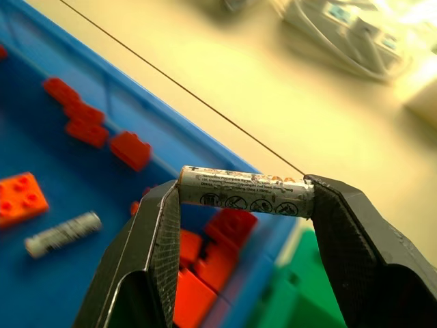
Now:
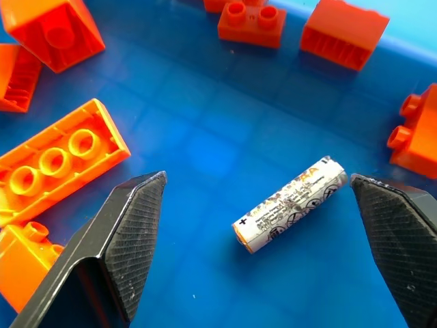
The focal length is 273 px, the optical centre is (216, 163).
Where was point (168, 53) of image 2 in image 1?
[33, 135]
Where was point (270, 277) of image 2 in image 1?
[41, 276]
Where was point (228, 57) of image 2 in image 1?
[69, 147]
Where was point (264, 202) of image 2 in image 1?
[50, 229]
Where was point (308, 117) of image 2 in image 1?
[101, 190]
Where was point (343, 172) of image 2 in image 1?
[99, 221]
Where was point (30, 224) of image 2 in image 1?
out of view
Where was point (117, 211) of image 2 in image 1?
on the gripper
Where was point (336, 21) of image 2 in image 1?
[125, 144]
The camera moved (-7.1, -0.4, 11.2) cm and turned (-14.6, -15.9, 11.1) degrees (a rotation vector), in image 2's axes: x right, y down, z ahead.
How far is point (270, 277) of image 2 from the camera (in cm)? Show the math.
Same point in image 1: (41, 276)
Lens distortion: small
Corrected for the turn = (41, 276) rotated by (14.6, 15.9, -11.1) degrees = (156, 212)
Parallax in x = 156 - 270 = -114 px
Pixels from centre = 156 - 216 = -60 px
Depth = (focal length · move right - pixels from centre · move ahead) / parallax = (273 · (-7.1) - (-60) · 11.2) / (-114) = (-1938.3 - (-672)) / (-114) = -1266.3 / (-114) = 11.1 cm
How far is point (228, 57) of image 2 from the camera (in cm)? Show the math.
Same point in image 1: (69, 147)
Lens distortion: small
Corrected for the turn = (69, 147) rotated by (14.6, 15.9, -11.1) degrees = (146, 100)
Parallax in x = 146 - 228 = -82 px
Pixels from centre = 146 - 216 = -70 px
Depth = (focal length · move right - pixels from centre · move ahead) / parallax = (273 · (-7.1) - (-70) · 11.2) / (-82) = (-1938.3 - (-784)) / (-82) = -1154.3 / (-82) = 14.1 cm
